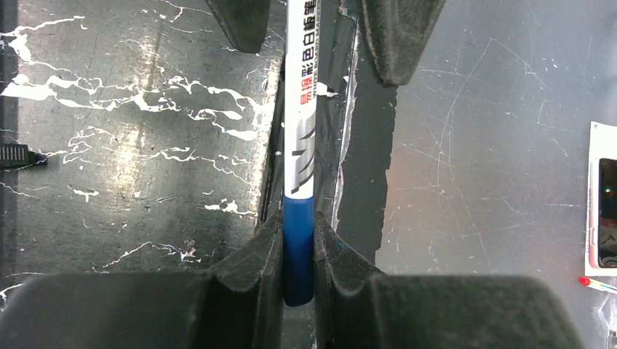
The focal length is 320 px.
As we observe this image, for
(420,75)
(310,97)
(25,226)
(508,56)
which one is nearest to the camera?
(310,97)

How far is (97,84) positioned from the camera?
238mm

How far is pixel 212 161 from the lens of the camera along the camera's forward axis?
26.4cm

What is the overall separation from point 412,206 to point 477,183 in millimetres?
96

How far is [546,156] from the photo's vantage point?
40.0 cm

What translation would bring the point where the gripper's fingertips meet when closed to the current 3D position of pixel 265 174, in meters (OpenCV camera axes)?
(-0.031, -0.021, 0.130)

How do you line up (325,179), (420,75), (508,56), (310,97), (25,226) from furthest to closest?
(508,56)
(420,75)
(325,179)
(25,226)
(310,97)

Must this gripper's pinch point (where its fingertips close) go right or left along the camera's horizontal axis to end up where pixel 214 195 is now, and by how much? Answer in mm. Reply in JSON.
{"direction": "left", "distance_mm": 72}

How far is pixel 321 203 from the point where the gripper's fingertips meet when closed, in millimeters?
148

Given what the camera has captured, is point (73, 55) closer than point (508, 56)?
Yes

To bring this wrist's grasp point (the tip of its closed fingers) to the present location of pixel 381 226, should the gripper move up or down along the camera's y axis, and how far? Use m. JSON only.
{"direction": "down", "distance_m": 0.031}

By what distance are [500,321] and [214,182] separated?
252 mm

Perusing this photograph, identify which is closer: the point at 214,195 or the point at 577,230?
the point at 214,195

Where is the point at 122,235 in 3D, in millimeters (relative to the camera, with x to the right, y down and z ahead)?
(-139, 45, 240)

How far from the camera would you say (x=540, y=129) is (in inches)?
15.67

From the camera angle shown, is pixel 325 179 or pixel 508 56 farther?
pixel 508 56

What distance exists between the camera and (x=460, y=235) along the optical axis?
1.142 ft

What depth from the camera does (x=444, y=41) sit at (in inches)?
13.80

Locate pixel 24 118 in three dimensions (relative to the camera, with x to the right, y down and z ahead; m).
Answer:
(-0.199, -0.042, 0.222)

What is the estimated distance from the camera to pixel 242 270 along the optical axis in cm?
7.7

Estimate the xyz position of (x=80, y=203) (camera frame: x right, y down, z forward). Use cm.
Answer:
(-16.6, 2.0, 23.2)

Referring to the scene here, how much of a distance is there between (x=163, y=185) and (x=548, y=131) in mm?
462

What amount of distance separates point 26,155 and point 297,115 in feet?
0.718

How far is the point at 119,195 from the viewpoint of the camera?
0.240 m

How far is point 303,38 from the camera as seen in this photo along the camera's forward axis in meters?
0.093

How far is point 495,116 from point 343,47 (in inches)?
8.20

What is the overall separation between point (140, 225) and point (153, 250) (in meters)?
0.022
